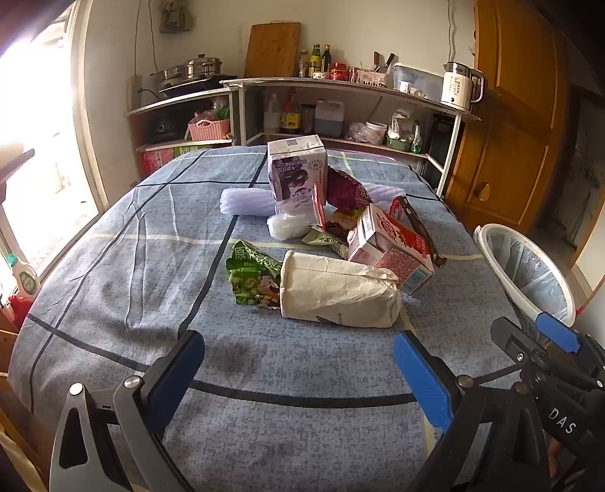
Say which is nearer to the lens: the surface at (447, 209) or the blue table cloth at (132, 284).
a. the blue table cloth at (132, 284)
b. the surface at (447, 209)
a. the blue table cloth at (132, 284)
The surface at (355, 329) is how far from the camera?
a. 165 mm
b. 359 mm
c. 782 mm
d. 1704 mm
a. 165 mm
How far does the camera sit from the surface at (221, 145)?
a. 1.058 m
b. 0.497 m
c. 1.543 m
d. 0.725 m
a. 1.058 m
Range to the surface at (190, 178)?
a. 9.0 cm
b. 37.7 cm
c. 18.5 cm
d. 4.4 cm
b. 37.7 cm
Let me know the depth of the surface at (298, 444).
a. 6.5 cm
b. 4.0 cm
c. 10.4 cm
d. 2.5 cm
c. 10.4 cm
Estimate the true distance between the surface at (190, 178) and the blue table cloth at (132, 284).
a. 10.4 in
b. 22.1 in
a. 10.4 in
